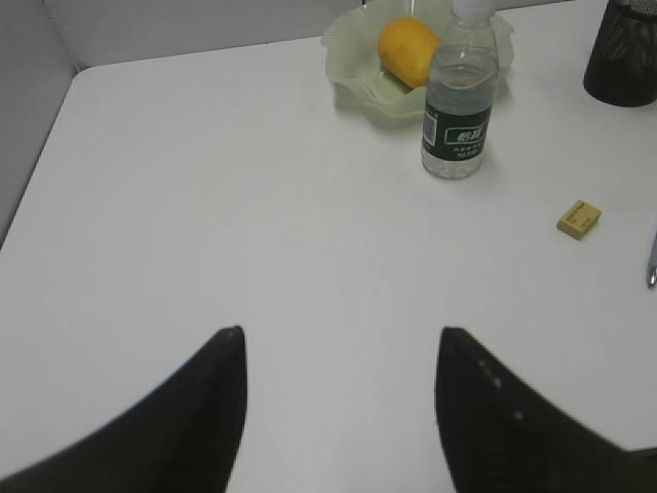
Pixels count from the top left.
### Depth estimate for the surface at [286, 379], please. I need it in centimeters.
Somewhere near 36.7 cm.

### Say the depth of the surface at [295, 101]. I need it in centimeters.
Somewhere near 59.5 cm.

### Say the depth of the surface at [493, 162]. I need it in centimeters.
About 49.8 cm.

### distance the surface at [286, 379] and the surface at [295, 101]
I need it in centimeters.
Roughly 34.5 cm in a straight line.

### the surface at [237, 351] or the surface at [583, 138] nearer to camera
The surface at [237, 351] is closest.

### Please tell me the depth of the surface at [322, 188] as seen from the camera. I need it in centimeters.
Looks like 49.4 cm.

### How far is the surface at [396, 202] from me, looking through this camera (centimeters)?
47.4 cm, roughly.

